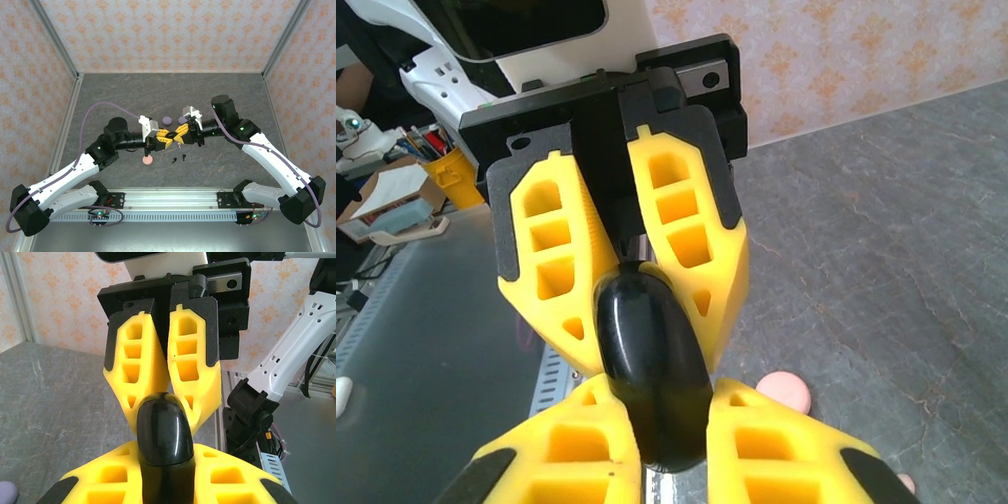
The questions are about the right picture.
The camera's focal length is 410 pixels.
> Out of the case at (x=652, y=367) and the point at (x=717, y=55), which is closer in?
Pretty sure it's the case at (x=652, y=367).
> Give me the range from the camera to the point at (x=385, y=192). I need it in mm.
Somewhere near 835 millimetres.
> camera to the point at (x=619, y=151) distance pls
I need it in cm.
I'd estimate 14.2 centimetres.
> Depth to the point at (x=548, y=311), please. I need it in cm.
It's about 10.2 centimetres away.
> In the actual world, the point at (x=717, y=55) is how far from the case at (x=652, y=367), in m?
About 0.108 metres.
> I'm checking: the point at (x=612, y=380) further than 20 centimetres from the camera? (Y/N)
N
